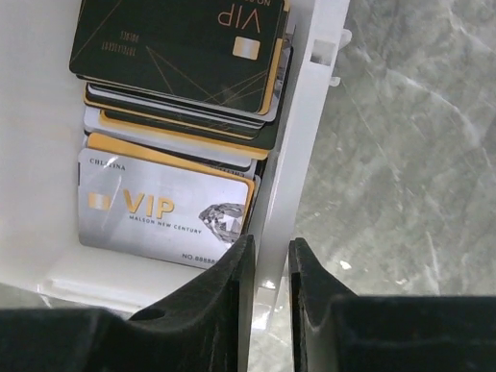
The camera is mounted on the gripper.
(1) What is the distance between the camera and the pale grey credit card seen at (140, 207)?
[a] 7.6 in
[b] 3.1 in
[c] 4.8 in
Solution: a
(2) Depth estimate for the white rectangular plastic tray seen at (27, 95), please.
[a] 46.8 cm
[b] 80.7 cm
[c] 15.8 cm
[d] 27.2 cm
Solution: c
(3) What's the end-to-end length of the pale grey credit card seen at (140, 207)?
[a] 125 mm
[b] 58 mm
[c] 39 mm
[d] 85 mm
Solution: d
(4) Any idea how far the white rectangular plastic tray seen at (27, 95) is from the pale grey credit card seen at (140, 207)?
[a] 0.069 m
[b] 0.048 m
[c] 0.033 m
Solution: a
